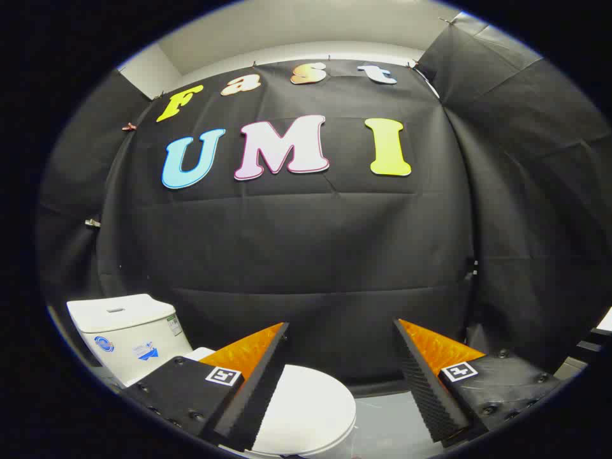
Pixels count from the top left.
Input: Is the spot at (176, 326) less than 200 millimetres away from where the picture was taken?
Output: no
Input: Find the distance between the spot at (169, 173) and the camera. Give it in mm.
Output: around 784 millimetres
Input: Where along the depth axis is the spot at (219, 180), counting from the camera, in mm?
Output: around 760 millimetres
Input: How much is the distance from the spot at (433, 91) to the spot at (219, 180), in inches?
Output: around 46.4 inches
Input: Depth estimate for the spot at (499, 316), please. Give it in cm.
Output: around 43.6 centimetres
